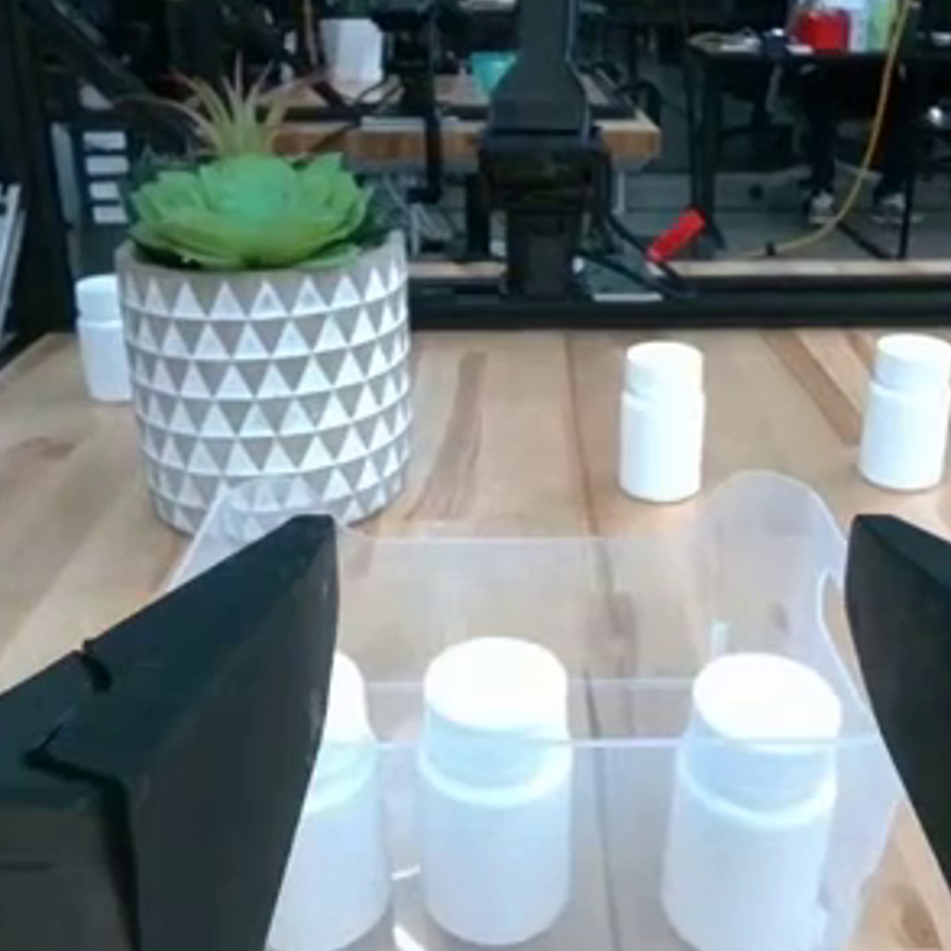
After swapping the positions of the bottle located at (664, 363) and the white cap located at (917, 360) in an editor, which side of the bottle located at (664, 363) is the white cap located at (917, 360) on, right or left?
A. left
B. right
A. left
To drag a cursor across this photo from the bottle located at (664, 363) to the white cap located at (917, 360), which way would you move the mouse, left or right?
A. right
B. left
A. right
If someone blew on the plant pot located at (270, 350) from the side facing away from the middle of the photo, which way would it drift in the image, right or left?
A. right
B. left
A. right
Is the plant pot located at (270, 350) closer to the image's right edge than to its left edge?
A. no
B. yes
A. no
